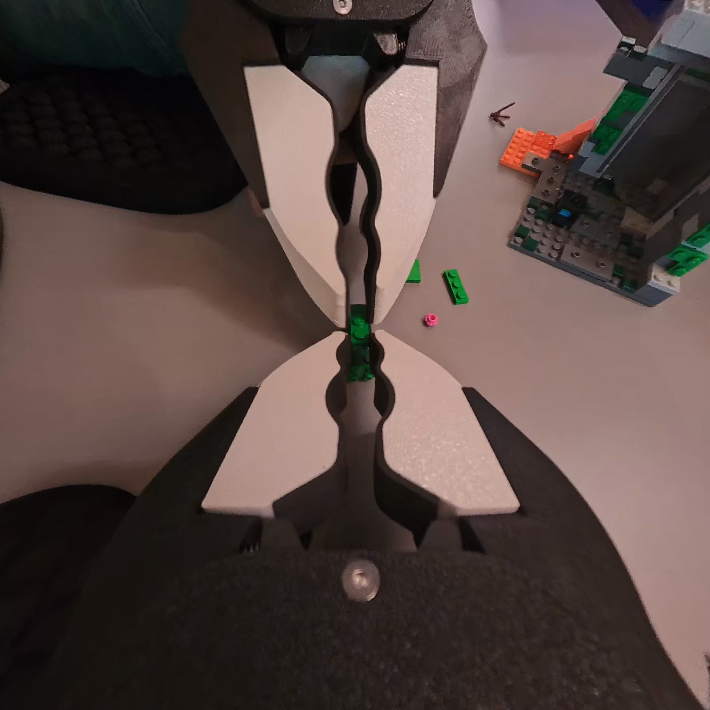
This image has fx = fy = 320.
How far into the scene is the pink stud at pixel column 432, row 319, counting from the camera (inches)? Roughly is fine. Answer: 7in
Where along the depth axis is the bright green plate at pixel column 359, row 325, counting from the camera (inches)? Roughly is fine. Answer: 6in
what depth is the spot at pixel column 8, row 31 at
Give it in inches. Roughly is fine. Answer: 8in
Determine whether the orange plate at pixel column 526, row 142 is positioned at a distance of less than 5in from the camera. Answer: no
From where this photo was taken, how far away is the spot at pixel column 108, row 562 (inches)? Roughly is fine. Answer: 2in
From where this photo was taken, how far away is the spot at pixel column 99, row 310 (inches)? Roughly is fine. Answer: 7in
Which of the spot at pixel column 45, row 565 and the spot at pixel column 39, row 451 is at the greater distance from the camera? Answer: the spot at pixel column 39, row 451
